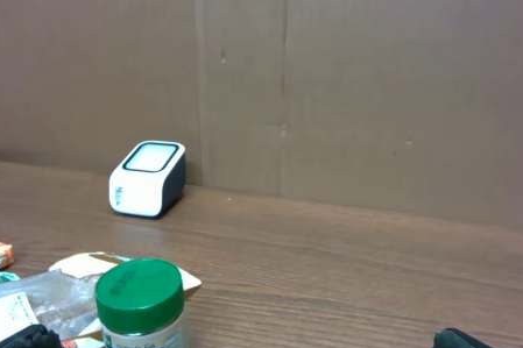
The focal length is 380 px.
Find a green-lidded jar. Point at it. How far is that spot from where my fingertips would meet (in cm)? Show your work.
Where the fingertips would meet: pixel (252, 346), depth ≈ 9.5 cm
Green-lidded jar: pixel (138, 289), depth ≈ 28.5 cm
Forward = object depth - fingertip depth = 28.5 - 9.5 = 19.0 cm
Right of the fingertips ≈ -8.6 cm
Down from the fingertips ≈ 2.6 cm
Total distance = √(forward² + right² + down²) = √(19.0² + (-8.6)² + 2.6²) = 21.0 cm
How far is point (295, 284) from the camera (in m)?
0.431
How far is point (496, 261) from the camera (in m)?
0.476
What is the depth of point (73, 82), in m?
0.718
